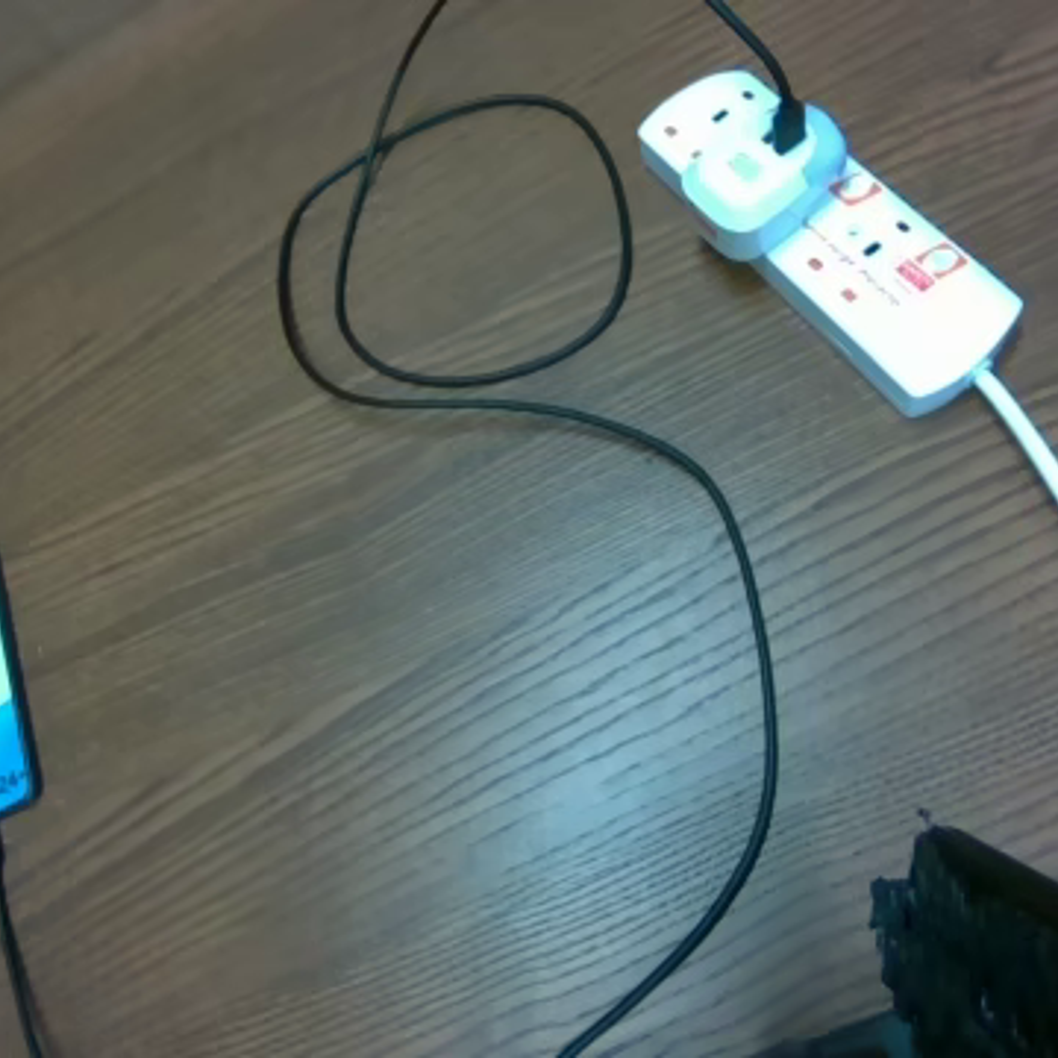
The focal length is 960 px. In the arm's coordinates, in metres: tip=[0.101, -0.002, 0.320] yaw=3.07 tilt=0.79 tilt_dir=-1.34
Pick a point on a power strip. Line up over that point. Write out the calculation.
Power strip: pixel (880, 280)
Going straight down, the gripper lands at: (673, 846)
Gap right in the picture ≈ 0.106 m
Gap up in the picture ≈ 0.241 m
Picture right, in the arm's axes = (cos(yaw), sin(yaw)) = (cos(3.07), sin(3.07)) = (-0.997, 0.072)
Picture up, in the arm's axes = (-sin(yaw), cos(yaw)) = (-0.072, -0.997)
Move = gap right * picture right + gap up * picture up = 0.106 * (-0.997, 0.072) + 0.241 * (-0.072, -0.997) = (-0.123, -0.233) m
Target = tip + move = (0.101, -0.002) + (-0.123, -0.233) = (-0.022, -0.235) m
Distance to move = sqrt((-0.123)^2 + (-0.233)^2) = 0.263 m
Lined up already (within 0.02 m)? 0.263 >= 0.02, so no
